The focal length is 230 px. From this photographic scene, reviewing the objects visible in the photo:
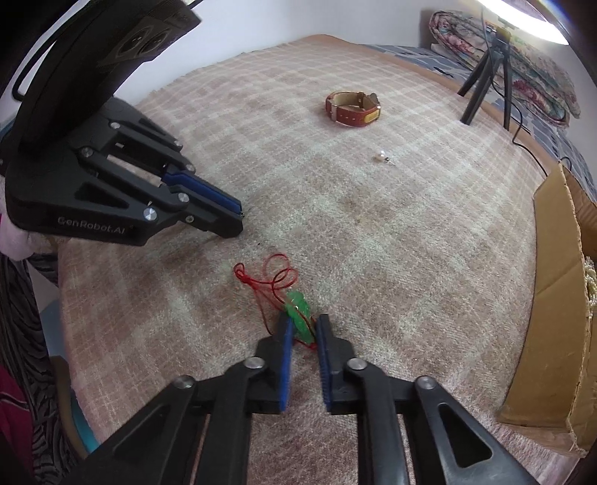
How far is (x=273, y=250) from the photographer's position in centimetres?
14.1

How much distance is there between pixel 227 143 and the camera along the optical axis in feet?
0.639

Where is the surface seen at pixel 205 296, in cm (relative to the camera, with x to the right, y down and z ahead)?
(-5.8, 2.3, 13.1)

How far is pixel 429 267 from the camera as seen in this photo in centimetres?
12.9

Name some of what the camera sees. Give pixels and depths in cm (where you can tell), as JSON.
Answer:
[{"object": "green pendant", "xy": [297, 307], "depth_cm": 12.2}, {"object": "black tripod", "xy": [485, 75]}, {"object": "open cardboard box", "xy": [556, 298]}, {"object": "red-strapped watch", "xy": [353, 106], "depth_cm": 22.2}]

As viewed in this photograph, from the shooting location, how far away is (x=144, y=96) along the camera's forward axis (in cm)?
31.6

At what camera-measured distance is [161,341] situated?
0.389ft

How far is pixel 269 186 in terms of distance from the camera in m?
0.164

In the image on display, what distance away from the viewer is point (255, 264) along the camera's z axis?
13.7 centimetres

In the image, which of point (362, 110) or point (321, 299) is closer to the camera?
point (321, 299)

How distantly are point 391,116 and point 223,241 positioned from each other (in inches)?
8.84

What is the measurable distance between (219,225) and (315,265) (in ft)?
0.210

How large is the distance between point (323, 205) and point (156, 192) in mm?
106

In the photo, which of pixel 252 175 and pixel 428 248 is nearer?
pixel 428 248

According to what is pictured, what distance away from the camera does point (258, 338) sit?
119mm

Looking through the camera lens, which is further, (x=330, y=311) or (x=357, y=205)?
(x=357, y=205)

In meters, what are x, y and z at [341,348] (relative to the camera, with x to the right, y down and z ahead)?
(0.018, 0.038, 0.092)

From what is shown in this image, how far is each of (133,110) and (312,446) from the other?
23.6 cm
